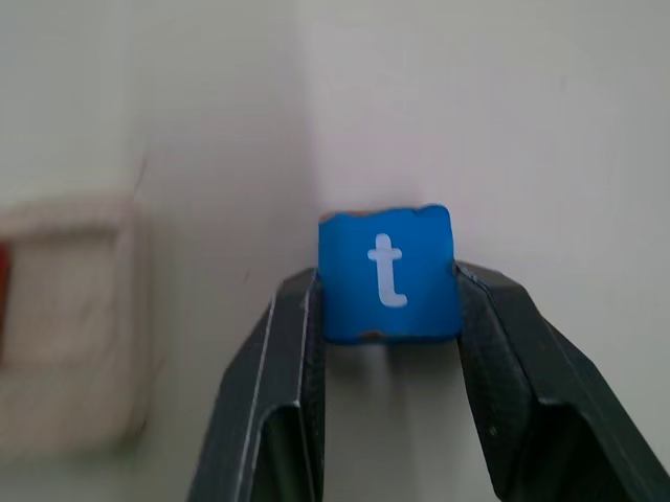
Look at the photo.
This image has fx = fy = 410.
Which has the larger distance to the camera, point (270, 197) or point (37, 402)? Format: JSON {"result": "point (270, 197)"}
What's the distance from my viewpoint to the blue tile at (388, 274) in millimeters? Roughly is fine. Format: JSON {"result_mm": 96}
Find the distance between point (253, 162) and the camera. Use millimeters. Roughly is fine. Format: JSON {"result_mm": 117}
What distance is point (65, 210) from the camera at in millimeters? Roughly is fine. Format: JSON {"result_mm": 103}
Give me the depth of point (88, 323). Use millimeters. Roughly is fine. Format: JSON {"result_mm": 95}
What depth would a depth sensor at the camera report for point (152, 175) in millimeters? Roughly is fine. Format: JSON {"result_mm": 115}
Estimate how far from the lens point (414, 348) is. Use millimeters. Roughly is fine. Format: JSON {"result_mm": 100}
